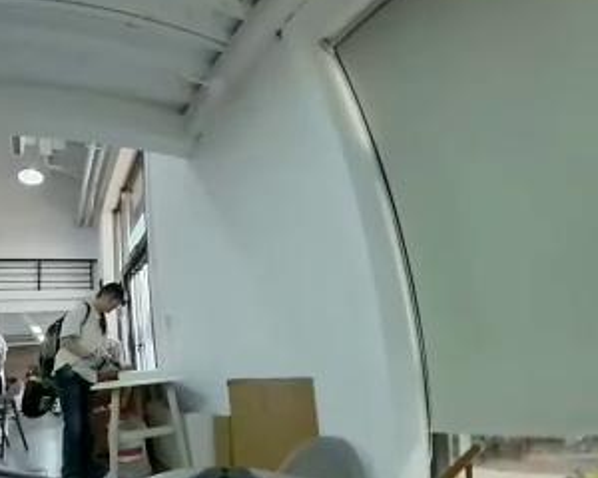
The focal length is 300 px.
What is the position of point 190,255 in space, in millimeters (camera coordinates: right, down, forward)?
(-776, 103, 2081)

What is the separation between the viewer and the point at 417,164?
115.3 centimetres

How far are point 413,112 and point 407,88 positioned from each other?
0.370 feet

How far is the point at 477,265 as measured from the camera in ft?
3.103

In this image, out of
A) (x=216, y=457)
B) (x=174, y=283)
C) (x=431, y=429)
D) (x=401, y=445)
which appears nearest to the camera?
(x=401, y=445)

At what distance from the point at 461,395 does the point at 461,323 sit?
0.235 m

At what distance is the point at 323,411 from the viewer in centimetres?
102.4

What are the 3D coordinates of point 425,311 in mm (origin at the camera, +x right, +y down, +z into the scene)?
(453, 237, 1042)

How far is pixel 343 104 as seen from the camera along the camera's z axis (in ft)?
4.393

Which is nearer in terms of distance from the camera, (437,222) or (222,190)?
(437,222)

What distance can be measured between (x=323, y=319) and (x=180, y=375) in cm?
157.7

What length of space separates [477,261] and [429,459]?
0.695 metres

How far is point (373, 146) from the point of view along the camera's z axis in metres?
1.306

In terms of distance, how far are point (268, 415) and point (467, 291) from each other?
0.960 m

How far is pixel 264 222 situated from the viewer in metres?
1.461

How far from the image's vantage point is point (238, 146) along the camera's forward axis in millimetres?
1726

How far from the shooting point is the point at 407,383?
3.016 feet

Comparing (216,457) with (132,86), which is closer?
(216,457)

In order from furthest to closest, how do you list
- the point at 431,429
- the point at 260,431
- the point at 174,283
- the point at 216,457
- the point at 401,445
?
the point at 174,283
the point at 216,457
the point at 260,431
the point at 431,429
the point at 401,445

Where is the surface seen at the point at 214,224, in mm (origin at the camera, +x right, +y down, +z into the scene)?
(-519, -106, 1847)

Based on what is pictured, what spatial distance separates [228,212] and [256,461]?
1364 millimetres

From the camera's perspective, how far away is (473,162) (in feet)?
3.285

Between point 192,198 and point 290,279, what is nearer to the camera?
point 290,279
